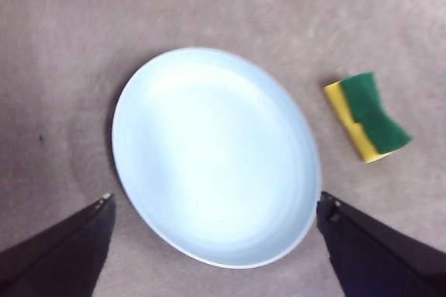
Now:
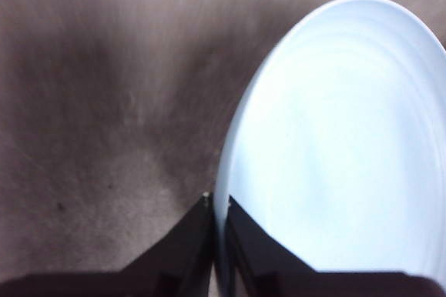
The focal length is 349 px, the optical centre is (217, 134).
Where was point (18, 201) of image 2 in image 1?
[7, 131]
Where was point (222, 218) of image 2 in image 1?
on the gripper
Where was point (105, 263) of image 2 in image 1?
[73, 186]
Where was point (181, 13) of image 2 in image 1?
[142, 24]
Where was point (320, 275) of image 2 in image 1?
on the gripper
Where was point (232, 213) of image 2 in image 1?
on the gripper
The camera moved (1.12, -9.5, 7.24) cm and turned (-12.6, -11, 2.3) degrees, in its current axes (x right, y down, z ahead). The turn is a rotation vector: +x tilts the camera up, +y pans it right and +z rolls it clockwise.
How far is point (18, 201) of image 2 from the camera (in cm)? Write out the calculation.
Match in image 1: (7, 131)
Lens distortion: small
Corrected for the turn = (7, 131) rotated by (12.6, 11, -2.3) degrees = (85, 63)
Disparity in y = 63 - 201 = -138 px
Pixels from centre = 63 - 134 = -71 px
Depth = (focal length * move down - pixels from centre * move ahead) / disparity = (349 * (-9.5) - (-71) * 7.24) / (-138) = (-3315.5 - (-514.04)) / (-138) = -2801.46 / (-138) = 20.3 cm
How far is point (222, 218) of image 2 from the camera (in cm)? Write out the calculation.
Match in image 1: it moves with the camera, so can't triangulate
Depth ~ 11.2 cm
